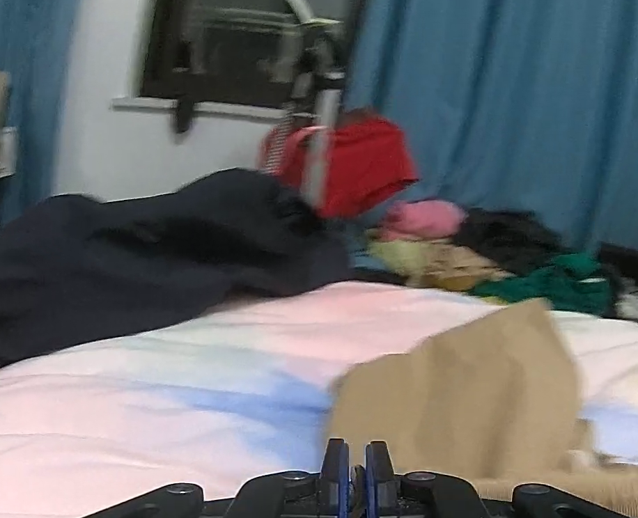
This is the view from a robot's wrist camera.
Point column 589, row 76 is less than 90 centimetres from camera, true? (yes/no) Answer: no
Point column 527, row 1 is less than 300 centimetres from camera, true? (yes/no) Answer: yes
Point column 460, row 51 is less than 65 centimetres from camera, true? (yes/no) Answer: no
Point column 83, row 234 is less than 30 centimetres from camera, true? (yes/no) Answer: no
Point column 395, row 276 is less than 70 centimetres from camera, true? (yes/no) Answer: no
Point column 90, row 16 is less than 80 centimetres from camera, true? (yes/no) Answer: no
